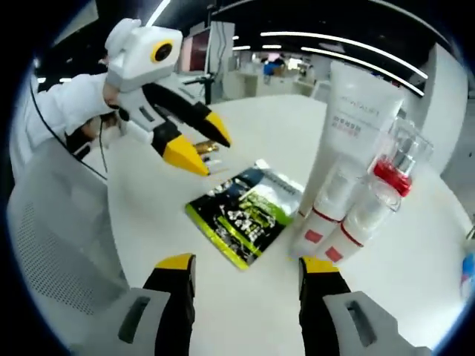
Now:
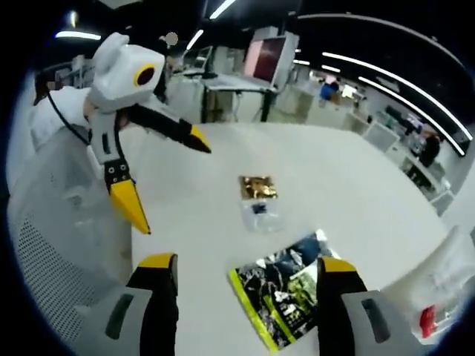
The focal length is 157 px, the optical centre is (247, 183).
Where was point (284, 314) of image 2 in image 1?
[242, 229]
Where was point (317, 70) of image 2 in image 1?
[259, 52]
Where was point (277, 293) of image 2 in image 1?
[230, 212]
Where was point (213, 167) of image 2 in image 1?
hidden
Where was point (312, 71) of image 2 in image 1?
[254, 54]
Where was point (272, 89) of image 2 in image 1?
[206, 76]
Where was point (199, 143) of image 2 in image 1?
moved
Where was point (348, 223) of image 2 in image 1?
[291, 154]
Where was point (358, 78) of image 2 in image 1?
[301, 48]
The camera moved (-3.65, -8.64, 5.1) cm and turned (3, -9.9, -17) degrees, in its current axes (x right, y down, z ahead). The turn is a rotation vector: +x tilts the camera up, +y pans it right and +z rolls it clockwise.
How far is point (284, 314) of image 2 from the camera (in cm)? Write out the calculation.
Same point in image 1: (242, 229)
Lens distortion: too large to triangulate
Depth ≈ 13.1 cm
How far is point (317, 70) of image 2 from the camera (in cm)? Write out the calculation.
Same point in image 1: (259, 52)
Lens distortion: too large to triangulate
Depth ≈ 328.2 cm
